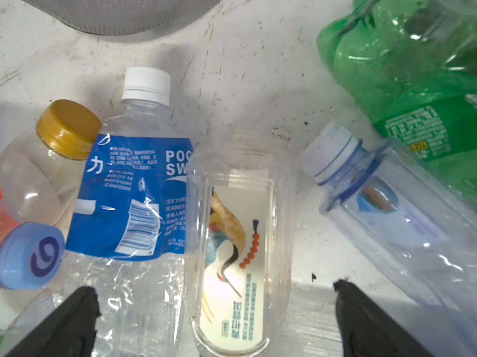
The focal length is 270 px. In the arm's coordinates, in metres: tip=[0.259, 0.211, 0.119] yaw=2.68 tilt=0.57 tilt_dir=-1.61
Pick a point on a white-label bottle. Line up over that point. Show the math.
White-label bottle: at (233, 243)
Spot straight below the gripper: (230, 258)
Error right in the image: about 0.001 m
Error up in the image: about 0.006 m
Image right, in the arm's axes = (cos(yaw), sin(yaw)) = (cos(2.68), sin(2.68)) = (-0.895, 0.445)
Image up, in the arm's axes = (-sin(yaw), cos(yaw)) = (-0.445, -0.895)
Move = error right * image right + error up * image up = 0.001 * (-0.895, 0.445) + 0.006 * (-0.445, -0.895) = (-0.004, -0.005) m
Target = tip + move = (0.259, 0.211) + (-0.004, -0.005) = (0.255, 0.206) m
Length of the move = sqrt((-0.004)^2 + (-0.005)^2) = 0.006 m
Lined up to begin with (within 0.02 m)? 0.006 < 0.02, so yes
